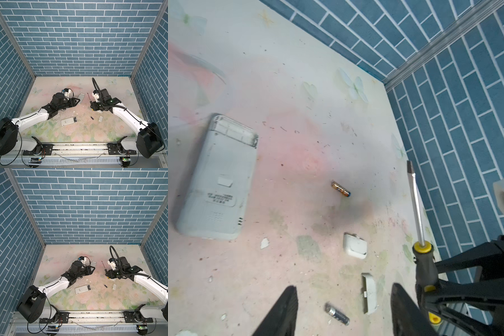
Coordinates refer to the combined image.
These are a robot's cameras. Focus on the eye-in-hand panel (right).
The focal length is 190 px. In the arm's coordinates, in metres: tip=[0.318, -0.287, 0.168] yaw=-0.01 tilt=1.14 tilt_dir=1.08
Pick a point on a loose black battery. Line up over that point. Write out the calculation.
Loose black battery: pixel (337, 313)
Spot straight below the gripper: (230, 290)
Gap right in the picture: about 0.143 m
Gap up in the picture: about -0.030 m
Picture right, in the arm's axes = (cos(yaw), sin(yaw)) = (cos(-0.01), sin(-0.01)) = (1.000, -0.010)
Picture up, in the arm's axes = (-sin(yaw), cos(yaw)) = (0.010, 1.000)
Move = gap right * picture right + gap up * picture up = 0.143 * (1.000, -0.010) + (-0.030) * (0.010, 1.000) = (0.143, -0.031) m
New position = tip + move = (0.318, -0.287) + (0.143, -0.031) = (0.461, -0.318) m
Length of the move = sqrt(0.143^2 + (-0.031)^2) = 0.146 m
Lined up already (within 0.02 m)? 0.146 >= 0.02, so no
